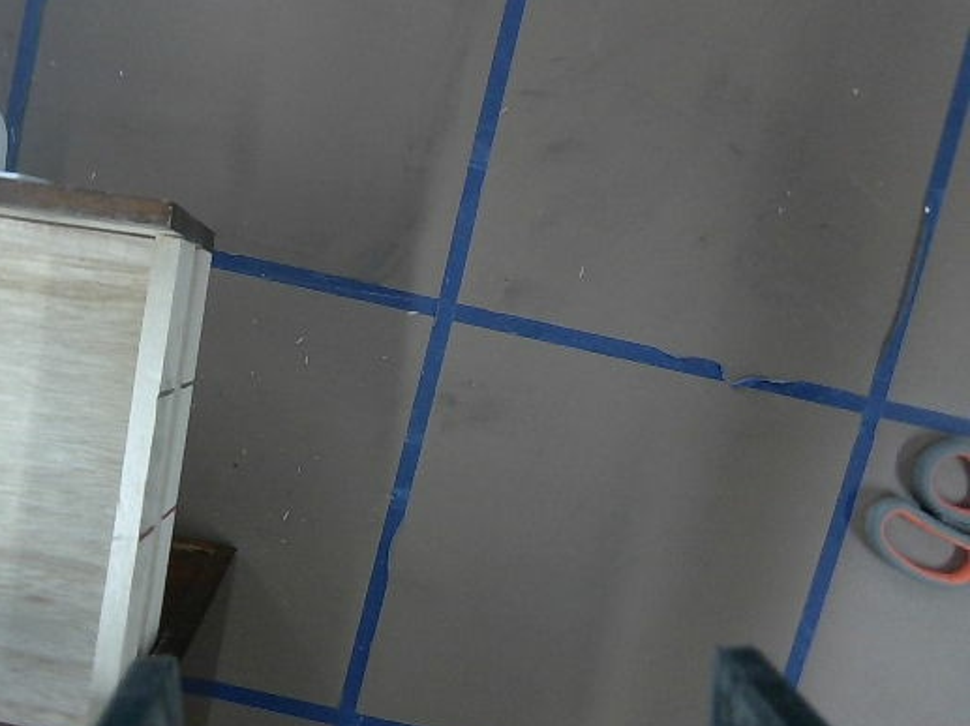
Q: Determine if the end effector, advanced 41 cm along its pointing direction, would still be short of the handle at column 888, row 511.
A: No.
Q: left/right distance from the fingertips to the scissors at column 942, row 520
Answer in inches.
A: The lateral move that lines the hand up with the scissors at column 942, row 520 is 12 in to the right.
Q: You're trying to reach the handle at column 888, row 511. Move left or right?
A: From the hand's current position, the handle at column 888, row 511 is to the right.
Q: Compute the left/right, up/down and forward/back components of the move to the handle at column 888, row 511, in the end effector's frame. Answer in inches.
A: In the gripper's frame, the offset from the fingertips to the handle at column 888, row 511 is 10 in to the right, 2 in down and 12 in forward.
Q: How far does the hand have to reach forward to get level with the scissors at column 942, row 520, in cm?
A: Ignoring sideways offset, the scissors at column 942, row 520 is ahead of the fingertips along the approach axis by 31 cm.
